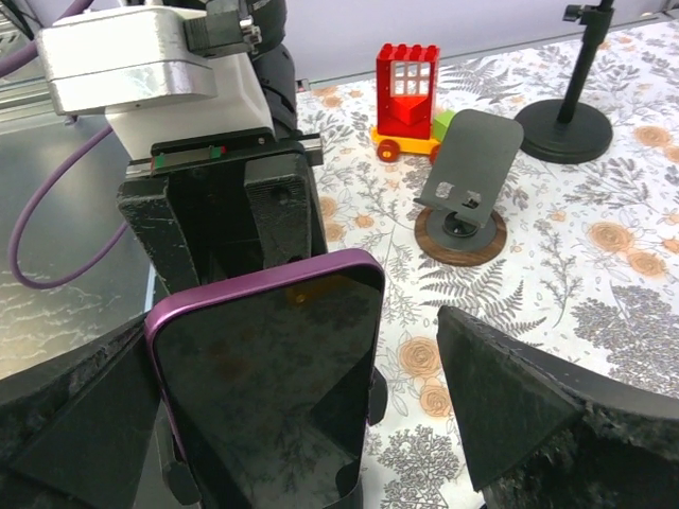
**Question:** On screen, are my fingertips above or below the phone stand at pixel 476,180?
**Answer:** below

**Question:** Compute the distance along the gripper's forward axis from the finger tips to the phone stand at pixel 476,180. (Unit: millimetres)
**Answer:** 242 millimetres

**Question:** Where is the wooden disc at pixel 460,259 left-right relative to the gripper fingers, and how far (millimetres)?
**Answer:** 153 millimetres to the right

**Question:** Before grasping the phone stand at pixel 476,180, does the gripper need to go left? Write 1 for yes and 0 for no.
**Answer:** 0

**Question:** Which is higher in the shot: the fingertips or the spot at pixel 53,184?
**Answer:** the spot at pixel 53,184

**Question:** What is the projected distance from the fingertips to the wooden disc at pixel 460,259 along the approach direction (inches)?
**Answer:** 8.4 inches

